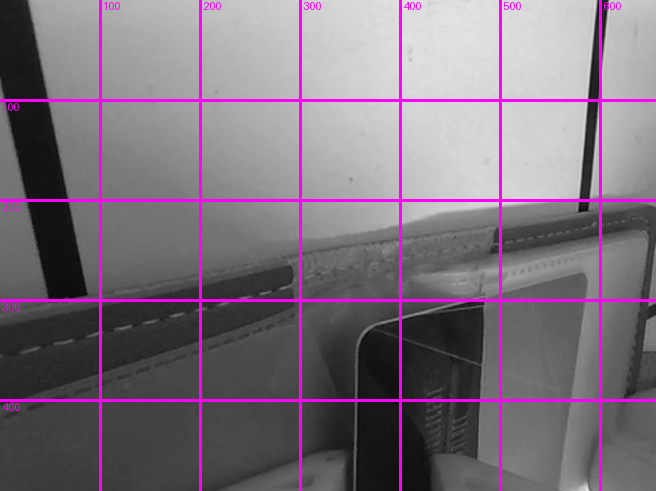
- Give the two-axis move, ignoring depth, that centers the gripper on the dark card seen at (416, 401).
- Right by 0.1 in, then up by 0.6 in.
